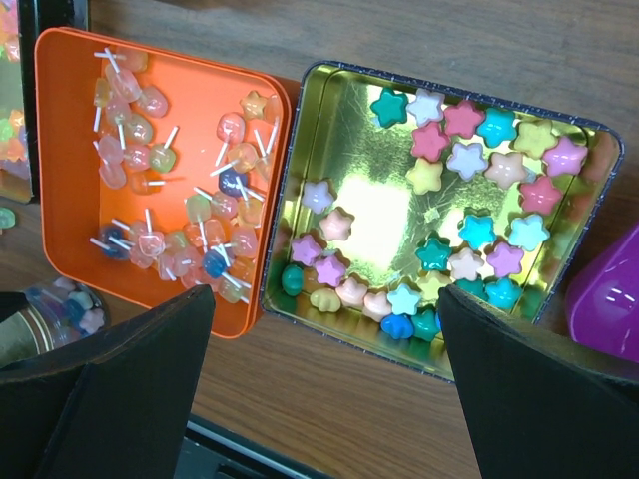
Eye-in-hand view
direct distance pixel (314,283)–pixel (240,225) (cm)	7
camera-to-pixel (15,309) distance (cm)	32
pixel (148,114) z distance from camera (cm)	31
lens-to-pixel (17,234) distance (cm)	40
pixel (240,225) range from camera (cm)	31
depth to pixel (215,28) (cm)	28
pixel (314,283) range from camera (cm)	30
